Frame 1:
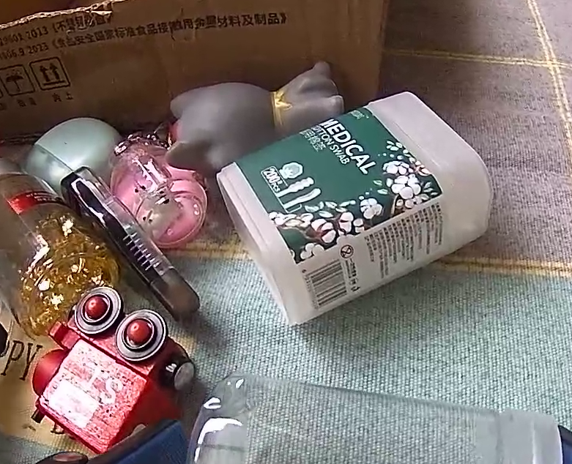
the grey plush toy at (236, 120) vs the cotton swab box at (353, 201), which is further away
the grey plush toy
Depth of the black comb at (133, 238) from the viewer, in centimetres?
about 19.7 centimetres
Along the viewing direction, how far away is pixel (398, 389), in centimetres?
about 17.7 centimetres
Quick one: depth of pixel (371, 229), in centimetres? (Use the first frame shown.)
about 17.4 centimetres
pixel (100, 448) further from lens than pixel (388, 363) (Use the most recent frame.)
no
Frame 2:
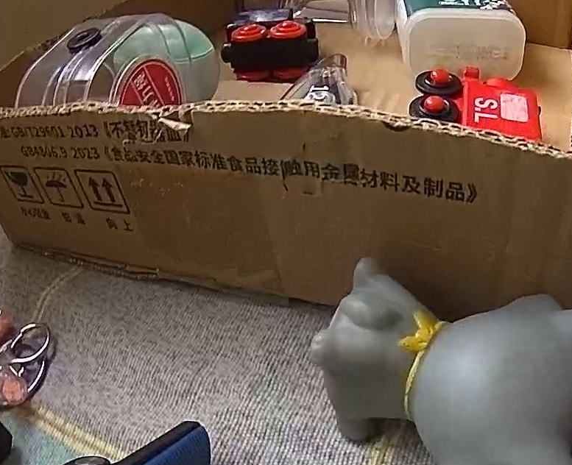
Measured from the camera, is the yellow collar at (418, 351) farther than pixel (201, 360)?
no
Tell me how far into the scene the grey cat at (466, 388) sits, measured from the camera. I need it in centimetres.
about 11.6 centimetres
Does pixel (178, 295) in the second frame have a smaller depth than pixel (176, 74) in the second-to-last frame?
yes
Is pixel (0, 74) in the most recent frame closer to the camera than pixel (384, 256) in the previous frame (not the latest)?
no
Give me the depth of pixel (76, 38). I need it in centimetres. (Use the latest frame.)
about 20.0 centimetres
